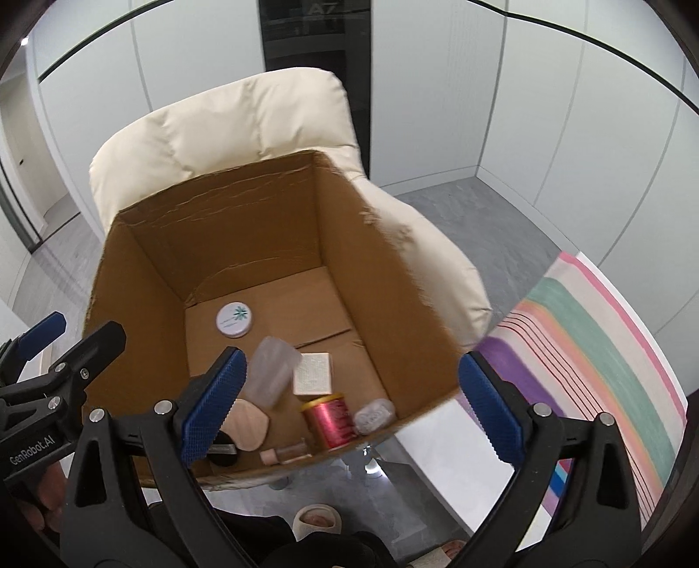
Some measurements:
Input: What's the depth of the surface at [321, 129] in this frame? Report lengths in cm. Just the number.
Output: 42.9
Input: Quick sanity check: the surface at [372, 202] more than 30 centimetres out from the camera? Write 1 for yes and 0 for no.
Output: 1
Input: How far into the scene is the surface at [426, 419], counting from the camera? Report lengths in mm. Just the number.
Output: 271
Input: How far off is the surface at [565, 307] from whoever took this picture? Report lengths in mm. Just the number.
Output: 351
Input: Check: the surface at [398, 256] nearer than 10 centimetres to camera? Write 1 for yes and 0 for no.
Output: 0
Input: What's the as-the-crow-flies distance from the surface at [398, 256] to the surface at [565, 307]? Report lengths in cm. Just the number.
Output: 37.4
